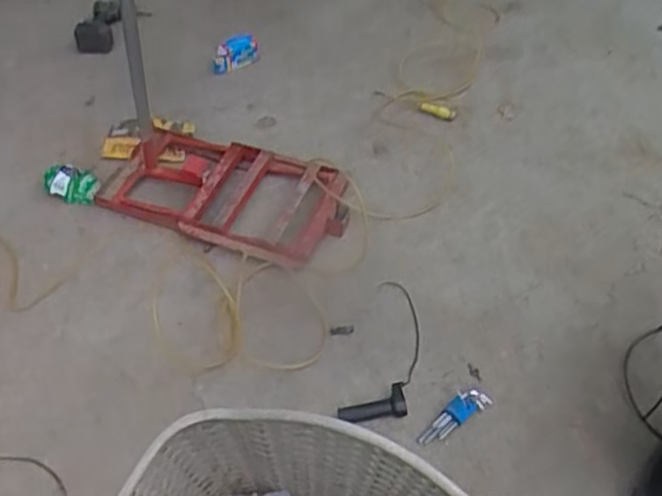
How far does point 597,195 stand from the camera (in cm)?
181.2

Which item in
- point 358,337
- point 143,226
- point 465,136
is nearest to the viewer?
point 358,337

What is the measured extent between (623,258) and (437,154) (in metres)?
0.569

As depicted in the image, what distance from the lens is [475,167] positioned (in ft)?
6.171

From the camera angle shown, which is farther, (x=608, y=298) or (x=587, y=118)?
(x=587, y=118)

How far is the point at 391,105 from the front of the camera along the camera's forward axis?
2.042 metres

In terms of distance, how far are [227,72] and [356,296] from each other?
99.9cm

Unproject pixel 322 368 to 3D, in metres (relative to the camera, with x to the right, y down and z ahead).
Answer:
(-0.018, 0.254, 1.437)

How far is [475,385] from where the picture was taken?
141.0cm

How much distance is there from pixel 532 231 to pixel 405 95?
60.6 cm

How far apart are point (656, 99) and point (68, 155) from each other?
1726mm

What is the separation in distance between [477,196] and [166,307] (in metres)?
0.847

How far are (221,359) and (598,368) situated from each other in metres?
0.785

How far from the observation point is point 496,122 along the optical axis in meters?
1.997

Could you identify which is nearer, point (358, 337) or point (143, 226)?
point (358, 337)

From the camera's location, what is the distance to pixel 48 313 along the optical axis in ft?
4.916

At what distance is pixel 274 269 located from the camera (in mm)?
1606

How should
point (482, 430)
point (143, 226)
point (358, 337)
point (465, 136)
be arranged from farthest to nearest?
point (465, 136), point (143, 226), point (358, 337), point (482, 430)

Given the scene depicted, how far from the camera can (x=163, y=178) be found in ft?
5.823

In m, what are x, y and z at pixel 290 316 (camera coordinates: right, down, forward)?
(-0.089, 0.151, 1.513)

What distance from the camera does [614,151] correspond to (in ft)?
6.244

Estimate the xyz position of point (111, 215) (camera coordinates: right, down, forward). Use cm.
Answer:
(-55.8, -8.2, 173.9)
